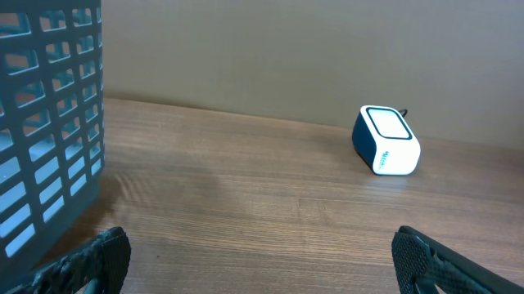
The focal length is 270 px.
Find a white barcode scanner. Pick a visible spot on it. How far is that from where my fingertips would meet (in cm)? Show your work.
Where the fingertips would meet: at (260, 241), depth ≈ 9.5 cm
White barcode scanner: at (386, 145), depth ≈ 45.5 cm
Ahead = object depth - fingertip depth = 45.5 - 9.5 = 36.0 cm
Right of the fingertips ≈ 21.4 cm
Down from the fingertips ≈ -3.8 cm
Distance = √(ahead² + right² + down²) = √(36.0² + 21.4² + (-3.8)²) = 42.1 cm
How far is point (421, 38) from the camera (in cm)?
54.2
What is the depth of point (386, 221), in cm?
37.2
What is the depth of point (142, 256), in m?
0.273
